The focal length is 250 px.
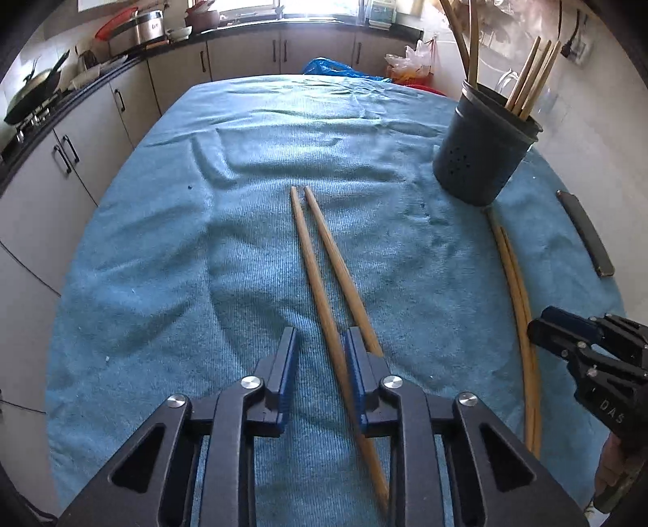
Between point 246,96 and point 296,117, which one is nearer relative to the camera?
point 296,117

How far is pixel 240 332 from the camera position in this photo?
130 millimetres

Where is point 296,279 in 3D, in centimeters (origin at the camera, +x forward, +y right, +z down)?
(14.9, -1.6, 0.6)

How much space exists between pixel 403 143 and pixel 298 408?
0.882ft

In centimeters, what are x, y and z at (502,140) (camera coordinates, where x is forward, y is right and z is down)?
(13.8, 14.2, -10.2)

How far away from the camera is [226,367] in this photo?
119mm

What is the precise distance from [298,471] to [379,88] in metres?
0.503

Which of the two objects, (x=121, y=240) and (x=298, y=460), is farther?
(x=121, y=240)

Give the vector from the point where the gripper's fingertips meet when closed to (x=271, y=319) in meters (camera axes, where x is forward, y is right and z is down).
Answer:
(0.004, -0.028, -0.008)

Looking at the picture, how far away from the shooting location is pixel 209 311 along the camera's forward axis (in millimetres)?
134

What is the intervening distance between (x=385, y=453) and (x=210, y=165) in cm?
25.5

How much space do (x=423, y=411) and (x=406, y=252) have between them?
0.122m

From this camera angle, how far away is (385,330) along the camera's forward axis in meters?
0.138

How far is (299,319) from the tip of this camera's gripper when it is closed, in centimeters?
1.6

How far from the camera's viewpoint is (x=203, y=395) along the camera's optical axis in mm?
109

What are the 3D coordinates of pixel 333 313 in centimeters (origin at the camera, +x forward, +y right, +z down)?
(14.0, 0.6, 2.4)

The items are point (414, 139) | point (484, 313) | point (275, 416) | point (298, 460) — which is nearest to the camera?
point (275, 416)

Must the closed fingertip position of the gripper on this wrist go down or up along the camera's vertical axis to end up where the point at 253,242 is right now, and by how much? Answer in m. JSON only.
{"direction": "up", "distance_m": 0.053}

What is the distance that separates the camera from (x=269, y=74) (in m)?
0.981

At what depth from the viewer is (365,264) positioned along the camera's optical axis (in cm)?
15.9

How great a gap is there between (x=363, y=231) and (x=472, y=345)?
109 mm

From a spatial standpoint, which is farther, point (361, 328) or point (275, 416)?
point (361, 328)

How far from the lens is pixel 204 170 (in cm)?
19.5

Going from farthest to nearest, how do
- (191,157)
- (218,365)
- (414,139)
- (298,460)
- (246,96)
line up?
(246,96), (414,139), (191,157), (218,365), (298,460)

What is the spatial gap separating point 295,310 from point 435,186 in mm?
175

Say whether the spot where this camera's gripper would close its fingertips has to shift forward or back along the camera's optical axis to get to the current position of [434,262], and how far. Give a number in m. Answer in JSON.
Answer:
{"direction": "forward", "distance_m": 0.034}

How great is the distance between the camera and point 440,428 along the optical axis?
62mm
